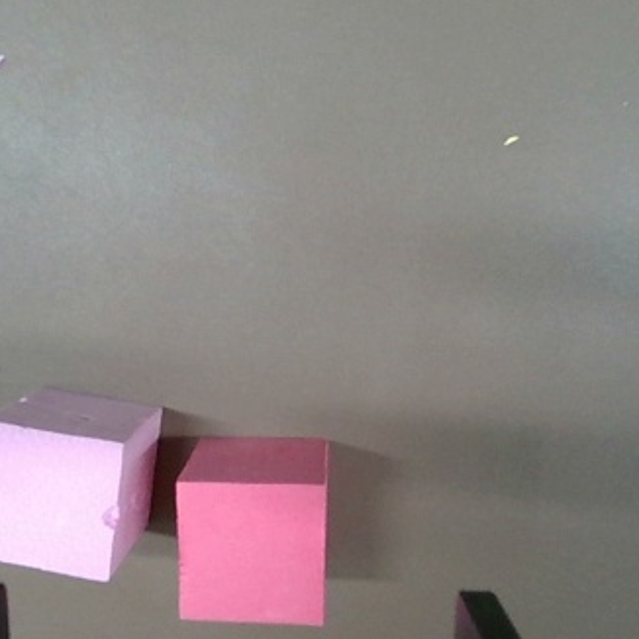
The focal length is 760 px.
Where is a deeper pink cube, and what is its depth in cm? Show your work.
Pixel: (249, 492)
Opposite edges: (248, 623), (254, 440)
Span in pixels = √((254 - 248)² + (623 - 440)²) = 183 px
True span ≈ 7.7 cm
Distance = focal length · true span / span in pixels = 760 · 7.7 / 183 = 32.0 cm
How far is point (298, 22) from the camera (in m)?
0.323
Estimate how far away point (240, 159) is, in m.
0.335
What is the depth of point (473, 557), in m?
0.358
